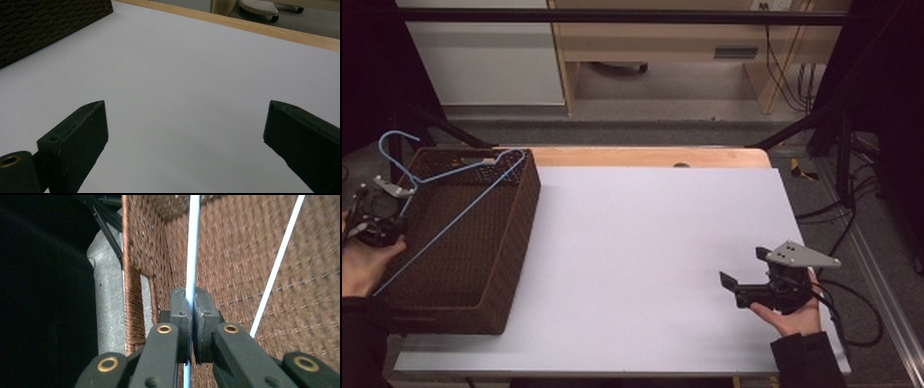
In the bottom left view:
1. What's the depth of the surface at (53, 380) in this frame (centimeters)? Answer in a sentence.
It's about 85.9 centimeters away.
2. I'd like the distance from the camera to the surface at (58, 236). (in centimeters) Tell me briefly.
Approximately 106.7 centimeters.
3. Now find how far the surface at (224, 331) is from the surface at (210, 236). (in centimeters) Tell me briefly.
Roughly 23.8 centimeters in a straight line.
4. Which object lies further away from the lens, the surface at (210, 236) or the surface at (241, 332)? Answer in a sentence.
I'd go with the surface at (210, 236).
